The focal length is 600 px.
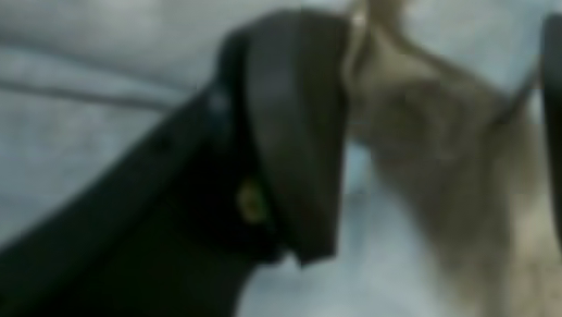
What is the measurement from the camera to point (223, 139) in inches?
3.47

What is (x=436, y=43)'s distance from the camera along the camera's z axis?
0.346ft

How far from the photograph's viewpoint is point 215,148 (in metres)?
0.089

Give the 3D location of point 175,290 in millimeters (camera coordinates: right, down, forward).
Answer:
(-12, 16, 83)

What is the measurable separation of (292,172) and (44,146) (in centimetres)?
7.4

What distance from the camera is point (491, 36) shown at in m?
0.102

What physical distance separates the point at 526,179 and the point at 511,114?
0.014m

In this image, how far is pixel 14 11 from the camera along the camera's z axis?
0.122 metres

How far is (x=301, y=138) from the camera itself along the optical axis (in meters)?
0.085

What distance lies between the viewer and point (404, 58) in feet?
0.350

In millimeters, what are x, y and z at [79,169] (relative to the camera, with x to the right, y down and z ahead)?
(-40, 2, 141)

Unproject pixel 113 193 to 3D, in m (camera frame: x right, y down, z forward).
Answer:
(-0.019, 0.004, 0.081)

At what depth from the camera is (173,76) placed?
12.3 cm

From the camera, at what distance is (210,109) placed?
91 mm
